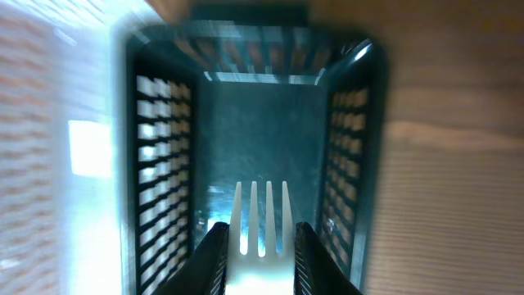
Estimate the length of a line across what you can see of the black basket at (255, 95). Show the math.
Actual span ≈ 12.2 cm
Edges: (127, 149), (378, 151)
Span in pixels = √((378 − 127)² + (151 − 149)²) = 251 px
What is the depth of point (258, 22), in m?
0.116
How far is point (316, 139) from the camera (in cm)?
20.4
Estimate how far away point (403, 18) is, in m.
0.190
